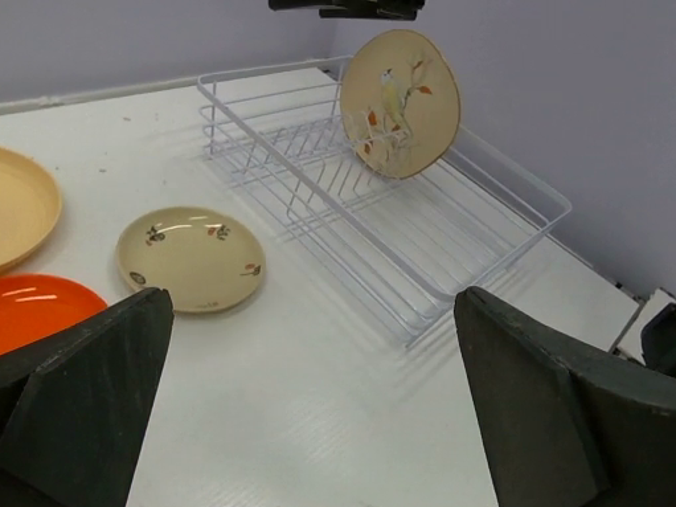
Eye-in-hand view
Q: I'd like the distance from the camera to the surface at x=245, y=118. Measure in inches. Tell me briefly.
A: Looking through the camera, the surface at x=245, y=118 is about 31.0 inches away.
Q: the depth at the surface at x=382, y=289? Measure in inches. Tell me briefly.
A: The estimated depth of the surface at x=382, y=289 from the camera is 23.8 inches.
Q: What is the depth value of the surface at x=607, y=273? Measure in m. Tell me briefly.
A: The z-distance from the camera to the surface at x=607, y=273 is 0.818 meters.
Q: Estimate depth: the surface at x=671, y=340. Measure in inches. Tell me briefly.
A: The surface at x=671, y=340 has a depth from the camera of 19.1 inches.
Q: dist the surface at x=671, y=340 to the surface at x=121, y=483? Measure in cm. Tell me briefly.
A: The distance of the surface at x=671, y=340 from the surface at x=121, y=483 is about 51.8 centimeters.
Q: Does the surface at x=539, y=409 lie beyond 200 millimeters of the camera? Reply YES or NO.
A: NO.
